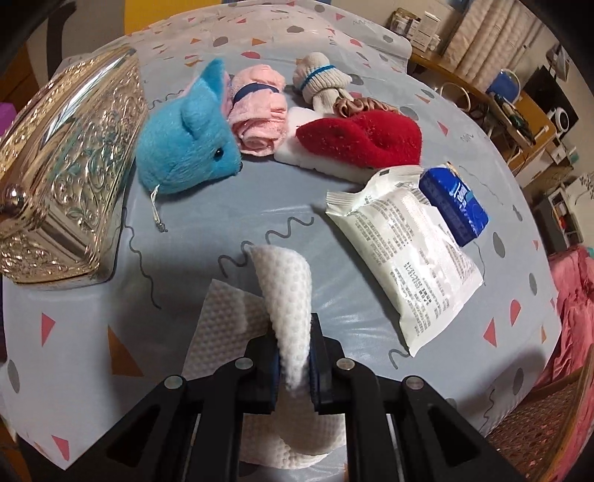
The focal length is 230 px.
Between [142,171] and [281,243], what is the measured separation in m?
0.10

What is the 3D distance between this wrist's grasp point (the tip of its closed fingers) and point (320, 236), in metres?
0.05

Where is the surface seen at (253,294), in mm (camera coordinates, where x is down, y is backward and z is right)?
(18, -112, -19)

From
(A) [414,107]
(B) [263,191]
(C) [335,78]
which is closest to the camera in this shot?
(B) [263,191]

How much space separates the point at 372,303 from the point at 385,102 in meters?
0.26

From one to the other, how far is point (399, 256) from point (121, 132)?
0.19 m

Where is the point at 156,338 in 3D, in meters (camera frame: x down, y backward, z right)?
(0.042, -0.100, -0.072)

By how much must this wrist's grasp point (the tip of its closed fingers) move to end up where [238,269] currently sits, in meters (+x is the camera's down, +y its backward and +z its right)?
(-0.031, 0.008, -0.030)

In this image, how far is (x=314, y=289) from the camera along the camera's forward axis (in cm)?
12.4

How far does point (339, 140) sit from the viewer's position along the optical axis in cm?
13.0

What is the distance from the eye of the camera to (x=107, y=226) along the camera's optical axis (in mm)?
96

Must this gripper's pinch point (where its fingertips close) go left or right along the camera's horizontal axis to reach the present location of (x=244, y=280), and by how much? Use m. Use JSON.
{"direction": "left", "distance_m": 0.026}

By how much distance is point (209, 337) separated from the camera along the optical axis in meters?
0.10

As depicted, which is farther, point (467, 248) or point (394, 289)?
point (467, 248)

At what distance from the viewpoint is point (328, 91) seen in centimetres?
17.7

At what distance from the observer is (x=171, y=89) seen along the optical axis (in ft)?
0.60

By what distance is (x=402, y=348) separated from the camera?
0.12 metres

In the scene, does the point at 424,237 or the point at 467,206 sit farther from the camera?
the point at 467,206

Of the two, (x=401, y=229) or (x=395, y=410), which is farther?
(x=401, y=229)

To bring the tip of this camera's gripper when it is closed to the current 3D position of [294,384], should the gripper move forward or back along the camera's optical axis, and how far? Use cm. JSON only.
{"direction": "back", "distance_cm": 4.6}

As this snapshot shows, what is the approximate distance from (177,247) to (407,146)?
0.530 feet

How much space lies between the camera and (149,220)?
0.12 m

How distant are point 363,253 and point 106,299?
0.16 meters

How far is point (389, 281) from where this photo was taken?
125 millimetres

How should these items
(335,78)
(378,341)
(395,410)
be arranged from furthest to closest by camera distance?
(335,78)
(378,341)
(395,410)

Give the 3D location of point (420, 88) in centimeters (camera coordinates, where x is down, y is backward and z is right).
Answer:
(-32.6, -28.9, 24.4)

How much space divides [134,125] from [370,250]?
18.3cm
